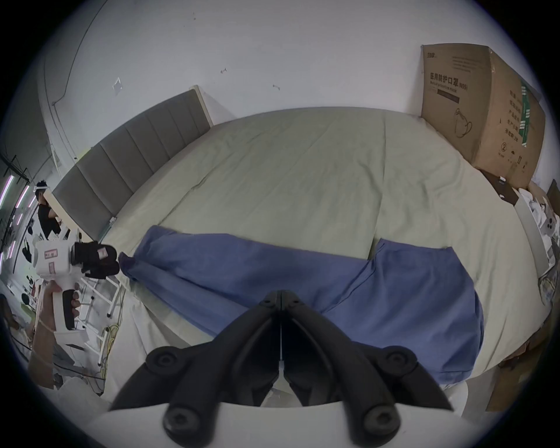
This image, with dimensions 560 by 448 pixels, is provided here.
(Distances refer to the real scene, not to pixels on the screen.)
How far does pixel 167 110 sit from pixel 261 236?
1051mm

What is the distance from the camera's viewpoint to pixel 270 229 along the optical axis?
0.283 metres

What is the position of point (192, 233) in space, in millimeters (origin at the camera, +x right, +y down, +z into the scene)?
(-184, 20, 318)

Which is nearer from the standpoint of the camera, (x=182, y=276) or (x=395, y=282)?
(x=395, y=282)

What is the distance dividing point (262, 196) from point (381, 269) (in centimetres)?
26.0

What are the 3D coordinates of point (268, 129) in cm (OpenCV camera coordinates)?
(-5.1, -41.0, 64.5)

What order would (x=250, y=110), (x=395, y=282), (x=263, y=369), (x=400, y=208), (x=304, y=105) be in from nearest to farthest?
(x=263, y=369) < (x=395, y=282) < (x=400, y=208) < (x=304, y=105) < (x=250, y=110)

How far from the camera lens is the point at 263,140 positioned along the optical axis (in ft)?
1.848

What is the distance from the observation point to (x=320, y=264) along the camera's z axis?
0.215 m

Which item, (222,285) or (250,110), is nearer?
(222,285)

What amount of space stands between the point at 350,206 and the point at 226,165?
39.2 centimetres

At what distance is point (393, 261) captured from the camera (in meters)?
0.193

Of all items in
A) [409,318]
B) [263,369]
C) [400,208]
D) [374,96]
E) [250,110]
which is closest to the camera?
[263,369]

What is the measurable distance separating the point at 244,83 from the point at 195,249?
44.05 inches

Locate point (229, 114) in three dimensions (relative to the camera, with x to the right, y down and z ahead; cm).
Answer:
(-37.7, -81.5, 101.6)

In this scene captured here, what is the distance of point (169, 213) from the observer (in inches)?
15.45

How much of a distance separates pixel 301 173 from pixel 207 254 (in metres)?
0.263

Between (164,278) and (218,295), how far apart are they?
0.375 ft

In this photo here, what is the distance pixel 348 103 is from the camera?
76.5 centimetres

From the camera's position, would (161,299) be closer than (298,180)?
Yes

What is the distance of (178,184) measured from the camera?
1.633 feet

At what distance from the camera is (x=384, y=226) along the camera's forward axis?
0.237m

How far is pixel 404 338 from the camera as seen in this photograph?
126 mm
